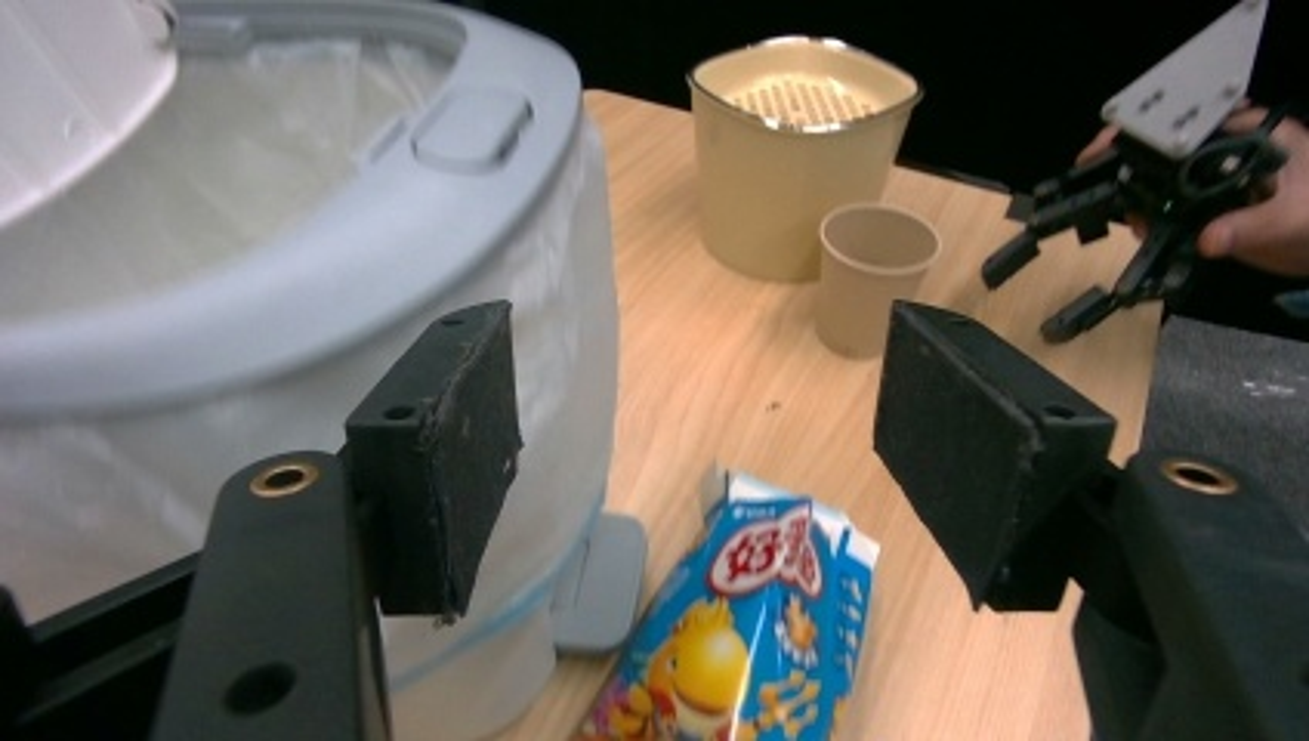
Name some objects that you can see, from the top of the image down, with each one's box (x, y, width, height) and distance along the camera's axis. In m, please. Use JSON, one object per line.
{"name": "white trash can", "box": [0, 0, 617, 738], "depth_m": 0.272}
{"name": "beige plastic cup", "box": [688, 37, 235, 244], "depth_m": 0.424}
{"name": "beige plastic cup", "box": [815, 204, 127, 154], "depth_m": 0.459}
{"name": "blue snack box", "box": [577, 472, 300, 269], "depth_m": 0.261}

